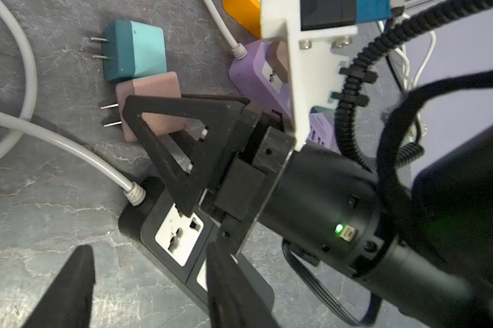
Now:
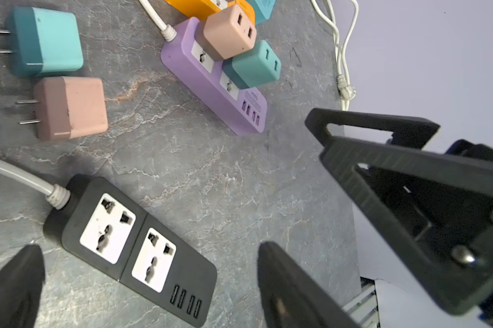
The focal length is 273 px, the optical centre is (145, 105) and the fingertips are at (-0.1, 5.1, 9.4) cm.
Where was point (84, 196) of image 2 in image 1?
[161, 196]
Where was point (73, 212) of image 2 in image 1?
[151, 210]
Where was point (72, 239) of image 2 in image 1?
[148, 235]
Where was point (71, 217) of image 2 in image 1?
[149, 214]
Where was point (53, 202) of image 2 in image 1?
[131, 198]
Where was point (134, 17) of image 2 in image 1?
[207, 34]
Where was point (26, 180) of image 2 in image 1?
[111, 174]
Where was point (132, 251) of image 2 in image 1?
[198, 257]
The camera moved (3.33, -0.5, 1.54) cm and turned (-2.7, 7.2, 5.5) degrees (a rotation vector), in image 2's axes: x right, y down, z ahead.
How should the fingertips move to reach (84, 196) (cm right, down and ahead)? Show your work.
Match in image 1: (161, 196)
Lens distortion: small
With the camera's turn undone = (161, 196) rotated by (2.7, -7.2, -5.5) degrees = (135, 182)
Shift in x = 135 − 84 = 51 px
Pixels from centre = 135 − 145 = -10 px
Depth = (focal length × move right − pixels from centre × move ahead) / shift = (273 × 3.33 − (-10) × 1.54) / 51 = (909.09 − (-15.4)) / 51 = 924.49 / 51 = 18.1 cm
Right of the camera ≈ -4.0 cm
Down from the camera ≈ 5.7 cm
From the fingertips = (right, down, depth) − fingertips = (-4.0, 5.7, 18.1) − (-0.1, 5.1, 9.4) = (-3.9, 0.6, 8.7) cm
Between the fingers? no
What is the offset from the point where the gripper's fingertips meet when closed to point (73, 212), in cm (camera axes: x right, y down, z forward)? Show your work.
Match in image 1: (151, 210)
Lens distortion: small
With the camera's turn undone = (151, 210) rotated by (2.7, -7.2, -5.5) degrees = (126, 196)
Shift in x = 126 − 73 = 53 px
Pixels from centre = 126 − 145 = -19 px
Depth = (focal length × move right − pixels from centre × move ahead) / shift = (273 × 3.33 − (-19) × 1.54) / 53 = (909.09 − (-29.26)) / 53 = 938.35 / 53 = 17.7 cm
Right of the camera ≈ -4.7 cm
Down from the camera ≈ 6.5 cm
From the fingertips = (right, down, depth) − fingertips = (-4.7, 6.5, 17.7) − (-0.1, 5.1, 9.4) = (-4.6, 1.4, 8.3) cm
Between the fingers? no
